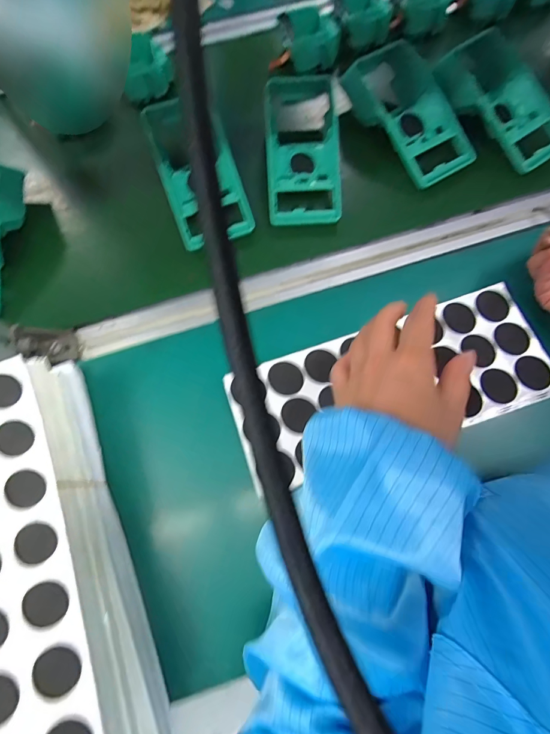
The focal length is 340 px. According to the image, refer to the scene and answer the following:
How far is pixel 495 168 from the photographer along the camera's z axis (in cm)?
41.9

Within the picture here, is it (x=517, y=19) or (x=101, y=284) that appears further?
(x=517, y=19)

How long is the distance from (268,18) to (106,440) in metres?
0.612

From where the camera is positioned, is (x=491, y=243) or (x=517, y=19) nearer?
(x=491, y=243)

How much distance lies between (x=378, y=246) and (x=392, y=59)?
0.286m

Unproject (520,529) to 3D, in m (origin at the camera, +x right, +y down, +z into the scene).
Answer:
(0.118, 0.079, 0.161)

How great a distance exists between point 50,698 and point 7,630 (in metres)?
0.048

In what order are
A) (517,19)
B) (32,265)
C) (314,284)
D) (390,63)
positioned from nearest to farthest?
(314,284)
(32,265)
(390,63)
(517,19)

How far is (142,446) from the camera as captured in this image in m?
0.326

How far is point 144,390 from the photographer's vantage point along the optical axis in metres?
0.339

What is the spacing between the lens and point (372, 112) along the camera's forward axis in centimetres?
42.1

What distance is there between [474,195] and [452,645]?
46.7cm

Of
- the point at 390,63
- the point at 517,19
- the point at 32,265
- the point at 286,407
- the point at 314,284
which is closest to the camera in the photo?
the point at 286,407

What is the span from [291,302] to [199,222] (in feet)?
0.477

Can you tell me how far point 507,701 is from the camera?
11.5 cm

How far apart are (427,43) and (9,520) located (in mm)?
797

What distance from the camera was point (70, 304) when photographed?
0.445m

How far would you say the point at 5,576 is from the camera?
0.716 ft

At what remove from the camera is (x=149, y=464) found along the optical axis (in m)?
0.324

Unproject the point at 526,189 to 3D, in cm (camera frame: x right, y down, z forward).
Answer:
(31.0, -21.8, 41.8)

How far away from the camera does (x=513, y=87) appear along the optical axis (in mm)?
443

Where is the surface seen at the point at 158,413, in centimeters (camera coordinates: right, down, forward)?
(-11.7, 4.7, 33.9)

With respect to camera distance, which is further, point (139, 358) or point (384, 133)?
point (384, 133)
